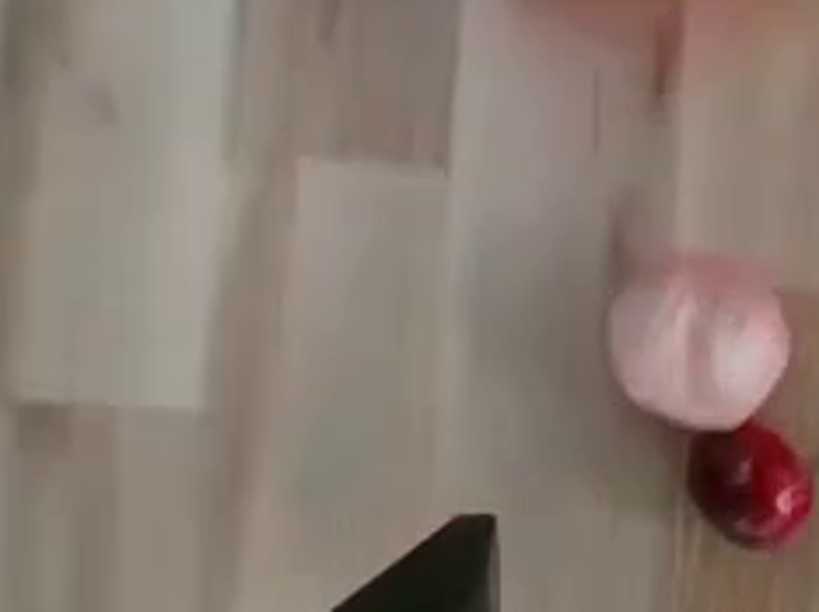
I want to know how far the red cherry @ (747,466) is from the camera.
In this image, the depth of the red cherry @ (747,466) is roughly 20 cm.
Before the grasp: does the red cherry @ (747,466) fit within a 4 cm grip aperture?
yes
